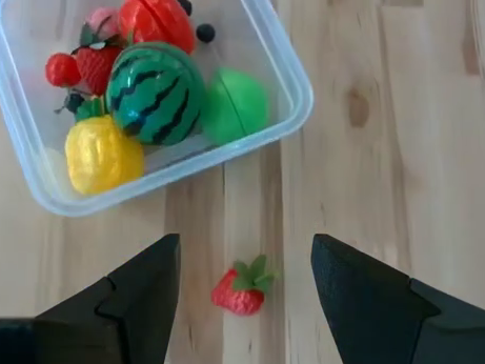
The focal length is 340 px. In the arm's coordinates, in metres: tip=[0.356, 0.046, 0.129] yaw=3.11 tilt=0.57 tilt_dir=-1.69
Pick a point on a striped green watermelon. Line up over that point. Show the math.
Striped green watermelon: at (155, 98)
Going straight down, the gripper lands at: (226, 260)
Gap right in the image ≈ -0.047 m
Gap up in the image ≈ 0.095 m
Image right, in the arm's axes = (cos(yaw), sin(yaw)) = (cos(3.11), sin(3.11)) = (-1.000, 0.032)
Image up, in the arm's axes = (-sin(yaw), cos(yaw)) = (-0.032, -1.000)
Move = gap right × image right + gap up × image up = -0.047 × (-1.000, 0.032) + 0.095 × (-0.032, -1.000) = (0.044, -0.097) m
Goal = tip + move = (0.356, 0.046) + (0.044, -0.097) = (0.400, -0.051) m
Length of the move = √(0.044² + (-0.097)²) = 0.107 m
Lined up already (within 0.02 m)? 0.107 ≥ 0.02, so no
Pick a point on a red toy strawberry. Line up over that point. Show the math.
Red toy strawberry: at (237, 295)
Going straight down, the gripper lands at: (226, 260)
Gap right in the image ≈ 0.006 m
Gap up in the image ≈ -0.023 m
Image right, in the arm's axes = (cos(yaw), sin(yaw)) = (cos(3.11), sin(3.11)) = (-1.000, 0.032)
Image up, in the arm's axes = (-sin(yaw), cos(yaw)) = (-0.032, -1.000)
Move = gap right × image right + gap up × image up = 0.006 × (-1.000, 0.032) + (-0.023) × (-0.032, -1.000) = (-0.005, 0.023) m
Goal = tip + move = (0.356, 0.046) + (-0.005, 0.023) = (0.351, 0.069) m
Length of the move = √((-0.005)² + 0.023²) = 0.024 m
Lined up already (within 0.02 m)? 0.024 ≥ 0.02, so no
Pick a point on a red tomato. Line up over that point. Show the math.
Red tomato: at (153, 19)
Going straight down, the gripper lands at: (226, 260)
Gap right in the image ≈ -0.052 m
Gap up in the image ≈ 0.157 m
Image right, in the arm's axes = (cos(yaw), sin(yaw)) = (cos(3.11), sin(3.11)) = (-1.000, 0.032)
Image up, in the arm's axes = (-sin(yaw), cos(yaw)) = (-0.032, -1.000)
Move = gap right × image right + gap up × image up = -0.052 × (-1.000, 0.032) + 0.157 × (-0.032, -1.000) = (0.047, -0.159) m
Goal = tip + move = (0.356, 0.046) + (0.047, -0.159) = (0.403, -0.113) m
Length of the move = √(0.047² + (-0.159)²) = 0.166 m
Lined up already (within 0.02 m)? 0.166 ≥ 0.02, so no
